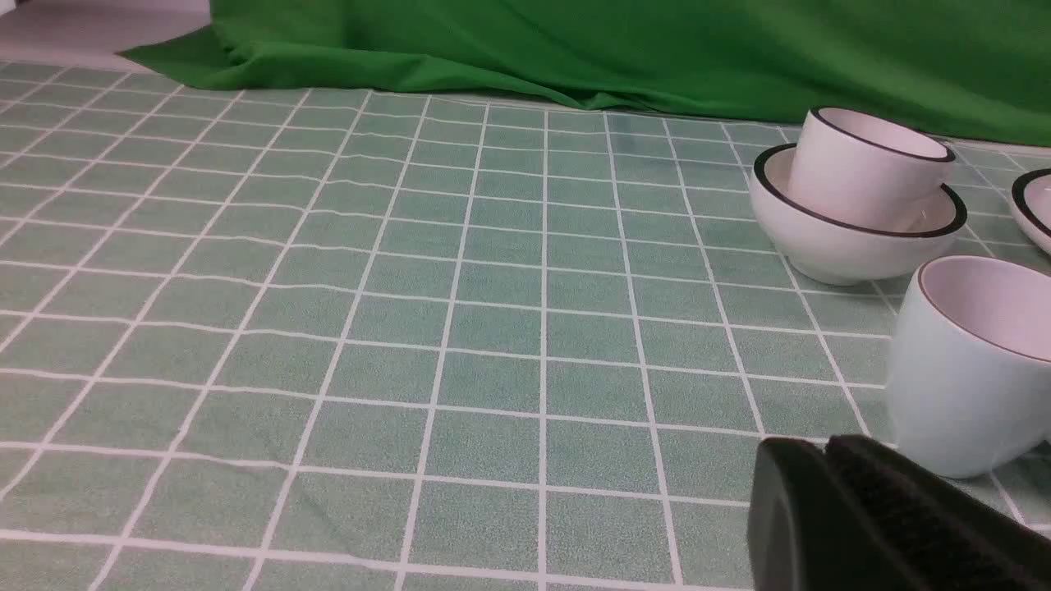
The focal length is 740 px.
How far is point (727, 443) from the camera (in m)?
0.315
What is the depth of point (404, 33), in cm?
60.2
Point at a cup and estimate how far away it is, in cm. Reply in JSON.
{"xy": [973, 370], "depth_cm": 26.7}
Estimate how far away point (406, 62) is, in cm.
59.3
